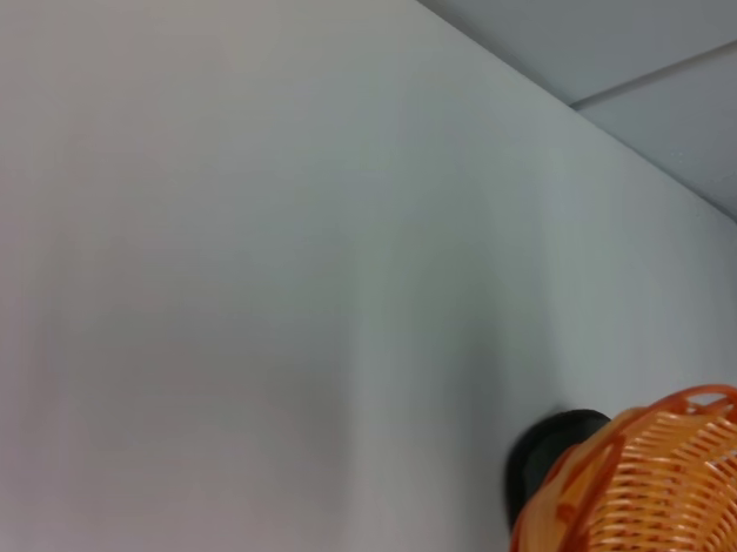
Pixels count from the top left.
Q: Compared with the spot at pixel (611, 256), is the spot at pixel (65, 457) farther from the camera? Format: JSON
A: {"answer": false}
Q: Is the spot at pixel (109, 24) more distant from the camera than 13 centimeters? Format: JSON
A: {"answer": true}
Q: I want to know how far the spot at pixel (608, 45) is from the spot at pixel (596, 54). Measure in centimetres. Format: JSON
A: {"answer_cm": 1.1}
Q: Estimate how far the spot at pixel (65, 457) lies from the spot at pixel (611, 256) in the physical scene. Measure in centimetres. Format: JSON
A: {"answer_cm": 40.8}
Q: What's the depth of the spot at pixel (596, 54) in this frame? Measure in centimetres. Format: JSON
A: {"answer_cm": 48.1}
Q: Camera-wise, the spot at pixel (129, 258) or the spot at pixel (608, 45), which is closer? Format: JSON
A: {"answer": "spot at pixel (129, 258)"}
